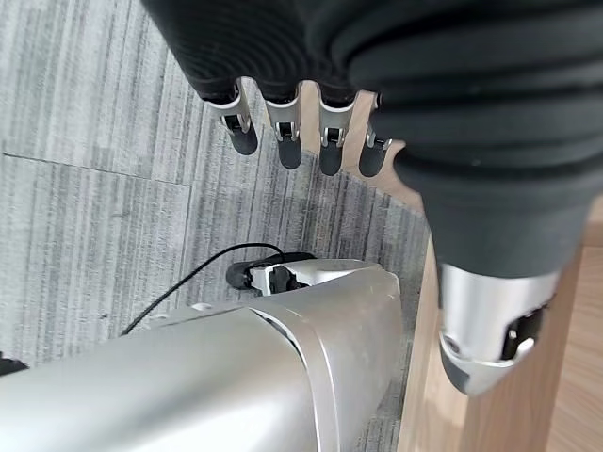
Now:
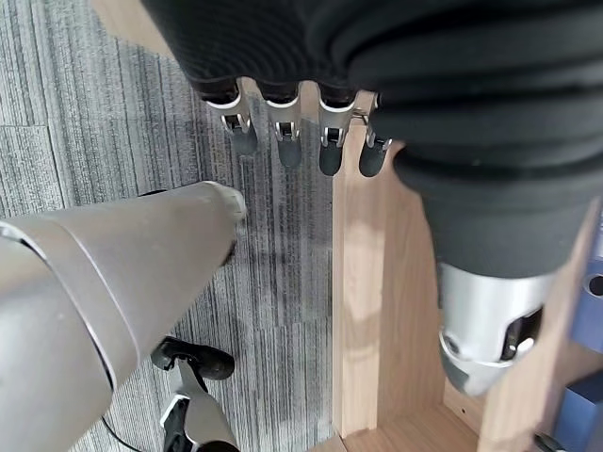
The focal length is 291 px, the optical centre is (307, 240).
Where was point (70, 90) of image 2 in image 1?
[217, 161]
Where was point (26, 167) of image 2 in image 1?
[164, 216]
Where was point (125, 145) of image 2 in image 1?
[247, 211]
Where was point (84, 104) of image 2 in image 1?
[224, 173]
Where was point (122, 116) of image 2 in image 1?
[252, 187]
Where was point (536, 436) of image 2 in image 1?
out of view
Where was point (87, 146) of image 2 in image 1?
[217, 207]
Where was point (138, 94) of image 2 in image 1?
[268, 172]
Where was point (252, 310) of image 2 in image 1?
hidden
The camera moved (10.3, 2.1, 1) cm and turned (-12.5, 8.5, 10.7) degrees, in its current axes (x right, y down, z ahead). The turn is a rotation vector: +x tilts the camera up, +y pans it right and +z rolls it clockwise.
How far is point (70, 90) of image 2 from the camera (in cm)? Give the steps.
Match in image 1: (217, 161)
Lens distortion: small
Without the rotation = (217, 161) rotated by (12.5, -8.5, -10.7) degrees = (135, 106)
Parallax in x = 135 - 70 = 65 px
Pixels from centre = 135 - 307 = -172 px
Depth = (focal length · move right - pixels from centre · move ahead) / parallax = (291 · 10.3 - (-172) · 1) / 65 = (2997.3 - (-172)) / 65 = 3169.3 / 65 = 48.8 cm
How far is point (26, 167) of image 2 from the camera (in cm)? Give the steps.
Match in image 1: (164, 216)
Lens distortion: small
Without the rotation = (164, 216) rotated by (12.5, -8.5, -10.7) degrees = (91, 180)
Parallax in x = 91 - 26 = 65 px
Pixels from centre = 91 - 307 = -216 px
Depth = (focal length · move right - pixels from centre · move ahead) / parallax = (291 · 10.3 - (-216) · 1) / 65 = (2997.3 - (-216)) / 65 = 3213.3 / 65 = 49.4 cm
